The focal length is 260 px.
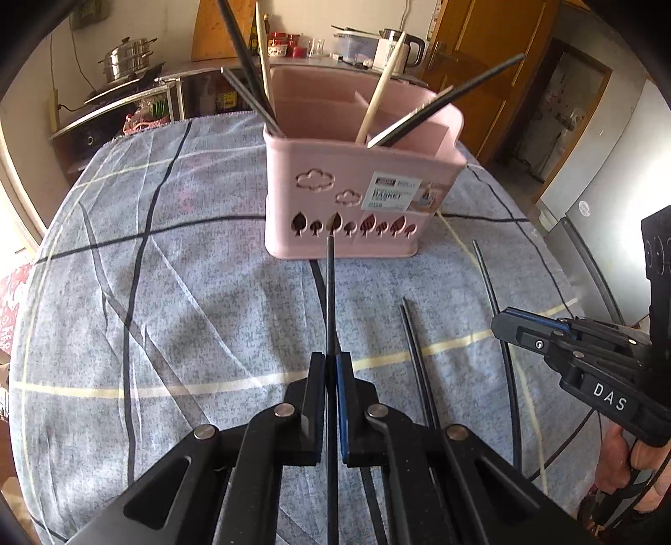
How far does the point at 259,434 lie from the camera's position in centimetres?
6.6

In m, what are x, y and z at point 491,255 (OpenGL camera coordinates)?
(0.192, 0.046, -0.267)

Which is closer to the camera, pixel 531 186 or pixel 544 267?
pixel 544 267

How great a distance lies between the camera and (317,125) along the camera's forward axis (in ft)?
0.517

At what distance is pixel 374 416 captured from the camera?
77 millimetres

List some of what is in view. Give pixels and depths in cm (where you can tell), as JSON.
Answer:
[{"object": "wooden door", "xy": [482, 50]}, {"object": "kettle", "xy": [390, 46]}, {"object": "black chopstick", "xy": [331, 293]}, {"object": "steel pot", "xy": [126, 58]}, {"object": "blue-grey cloth", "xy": [188, 272], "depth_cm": 19.4}, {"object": "fridge", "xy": [608, 188]}]

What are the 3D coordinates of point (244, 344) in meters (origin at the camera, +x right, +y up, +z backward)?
(-0.062, -0.036, -0.172)

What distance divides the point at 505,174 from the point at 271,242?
315.4cm

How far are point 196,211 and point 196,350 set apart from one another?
14.7 cm

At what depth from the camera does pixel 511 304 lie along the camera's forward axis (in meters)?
0.233

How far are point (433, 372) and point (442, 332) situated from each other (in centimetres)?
3.8

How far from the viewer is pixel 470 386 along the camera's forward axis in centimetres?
18.2

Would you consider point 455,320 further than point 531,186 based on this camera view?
No

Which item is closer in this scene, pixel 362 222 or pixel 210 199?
pixel 362 222

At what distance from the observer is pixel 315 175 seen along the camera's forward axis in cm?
15.6

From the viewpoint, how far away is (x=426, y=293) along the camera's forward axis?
222mm

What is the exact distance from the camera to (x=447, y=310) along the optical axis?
0.710 ft

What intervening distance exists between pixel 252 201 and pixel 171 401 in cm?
20.2
